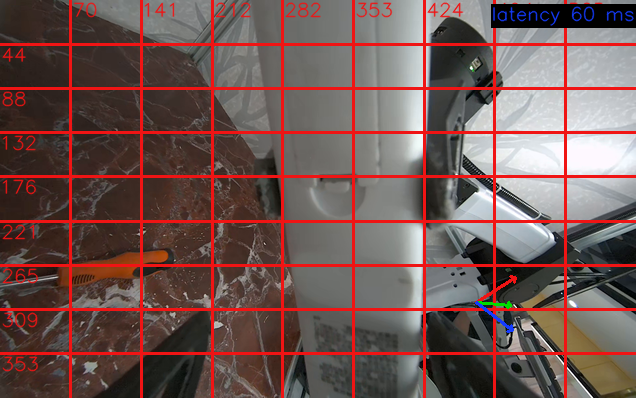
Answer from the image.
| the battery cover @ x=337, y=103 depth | 0.056m |
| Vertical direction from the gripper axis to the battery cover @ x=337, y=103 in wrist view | up |
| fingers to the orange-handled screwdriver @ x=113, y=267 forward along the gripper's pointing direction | 0.126m |
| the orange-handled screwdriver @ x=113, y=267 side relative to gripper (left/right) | left |
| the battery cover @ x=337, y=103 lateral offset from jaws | right: 0.006m |
